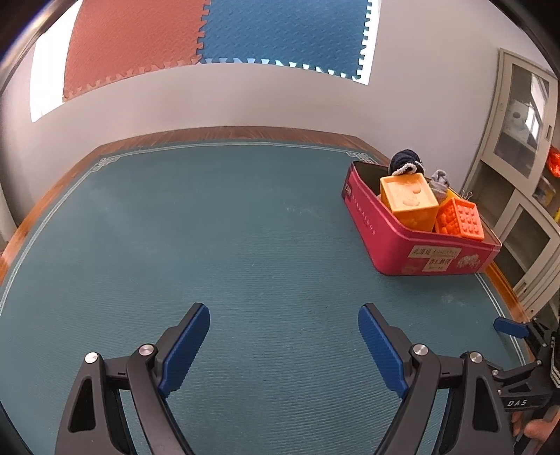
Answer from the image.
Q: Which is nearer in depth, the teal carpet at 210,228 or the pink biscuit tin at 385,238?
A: Going with the pink biscuit tin.
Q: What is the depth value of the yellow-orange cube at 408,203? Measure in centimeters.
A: It's roughly 19.0 cm from the lens.
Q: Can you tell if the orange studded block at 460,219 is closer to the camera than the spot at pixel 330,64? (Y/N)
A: Y
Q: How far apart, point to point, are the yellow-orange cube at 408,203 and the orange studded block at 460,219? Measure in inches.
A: 3.6 in
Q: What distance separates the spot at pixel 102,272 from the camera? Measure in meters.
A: Approximately 0.169 m.
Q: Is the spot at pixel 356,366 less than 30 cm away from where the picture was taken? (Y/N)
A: Y
